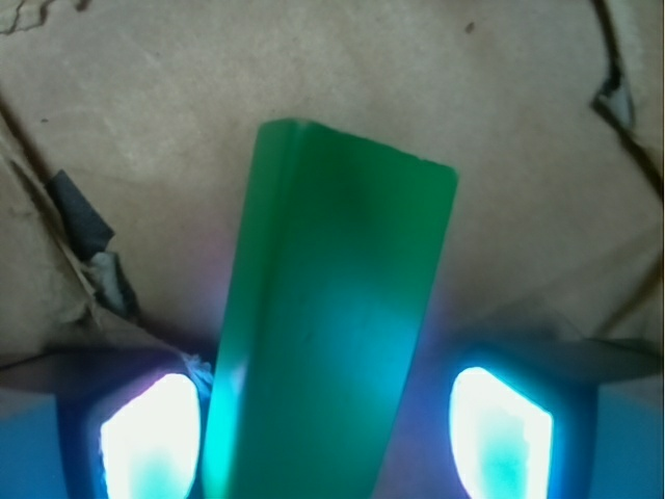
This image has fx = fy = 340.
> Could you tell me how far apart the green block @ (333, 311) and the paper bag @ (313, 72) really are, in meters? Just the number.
0.040
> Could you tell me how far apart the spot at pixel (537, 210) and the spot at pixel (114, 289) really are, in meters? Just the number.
0.082
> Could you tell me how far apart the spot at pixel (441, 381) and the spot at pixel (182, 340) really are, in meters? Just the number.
0.056
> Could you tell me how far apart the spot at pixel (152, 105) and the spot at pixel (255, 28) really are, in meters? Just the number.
0.022
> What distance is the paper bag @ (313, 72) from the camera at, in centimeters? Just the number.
5.7
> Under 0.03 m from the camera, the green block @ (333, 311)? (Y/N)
N
